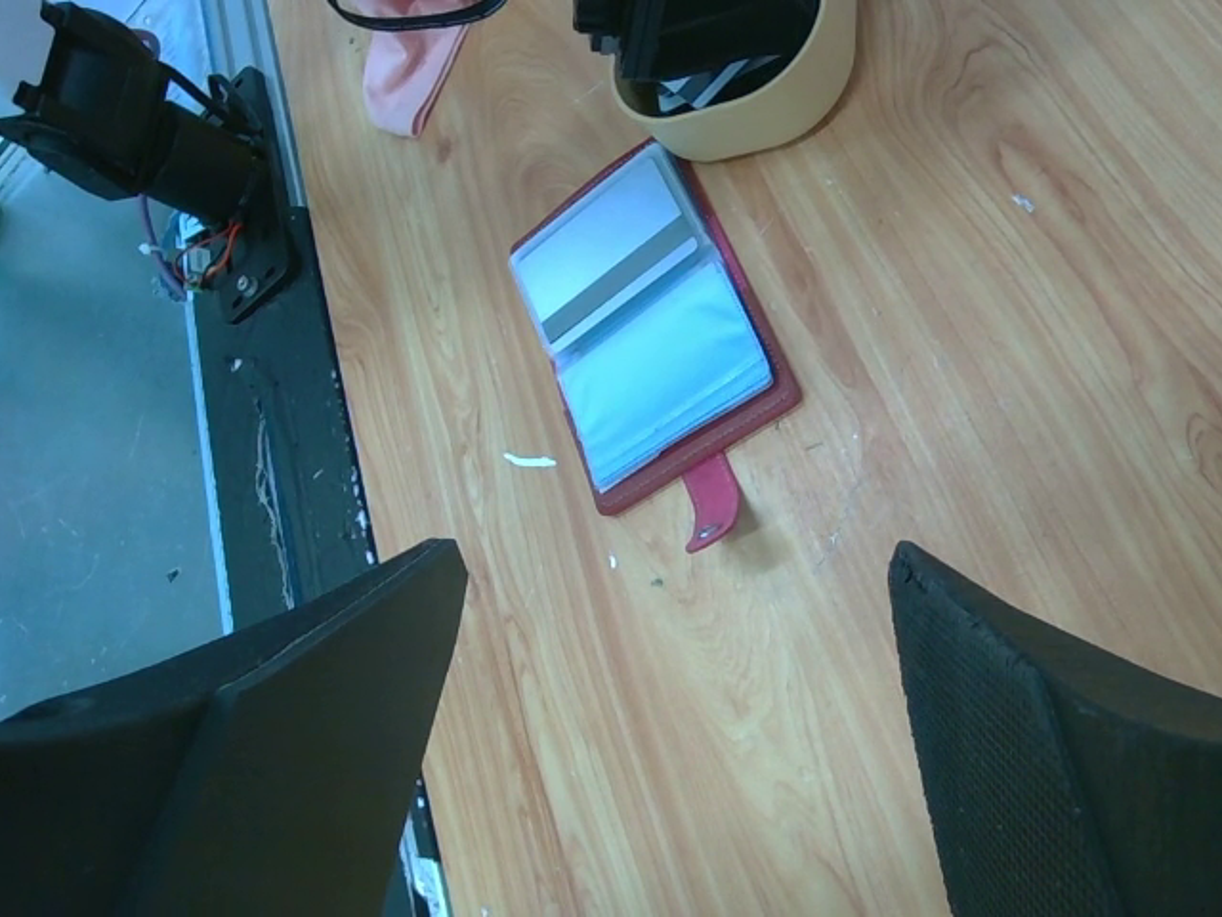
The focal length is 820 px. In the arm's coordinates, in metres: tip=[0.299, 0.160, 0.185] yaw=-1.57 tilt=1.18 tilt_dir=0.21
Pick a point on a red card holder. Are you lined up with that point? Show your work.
Red card holder: pixel (692, 459)
Where the gripper would land if it went straight down: (899, 617)
Gap right in the picture ≈ -0.082 m
Gap up in the picture ≈ 0.067 m
Picture right, in the arm's axes = (cos(yaw), sin(yaw)) = (cos(-1.57), sin(-1.57)) = (0.001, -1.000)
Picture up, in the arm's axes = (-sin(yaw), cos(yaw)) = (1.000, 0.001)
Move = gap right · picture right + gap up · picture up = -0.082 · (0.001, -1.000) + 0.067 · (1.000, 0.001) = (0.067, 0.082) m
New position = tip + move = (0.299, 0.160) + (0.067, 0.082) = (0.366, 0.242) m
Length of the move = √(0.067² + 0.082²) = 0.106 m
Lined up (within 0.02 m)? 0.106 ≥ 0.02, so no
